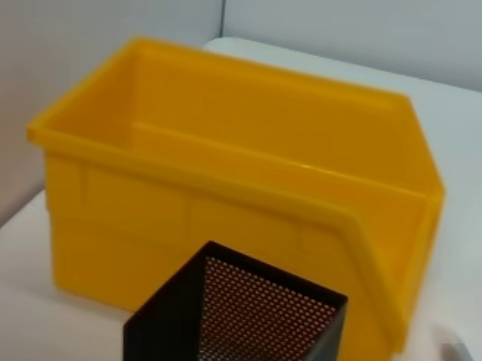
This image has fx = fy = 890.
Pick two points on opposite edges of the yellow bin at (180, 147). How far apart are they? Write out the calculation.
Real size: about 23.5 cm
Edge pixels: (29, 135), (429, 249)
Size in the image = sqrt((429 - 29)^2 + (249 - 135)^2) = 416 px
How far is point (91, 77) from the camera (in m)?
0.53
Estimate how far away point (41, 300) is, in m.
0.54
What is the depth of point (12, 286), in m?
0.55
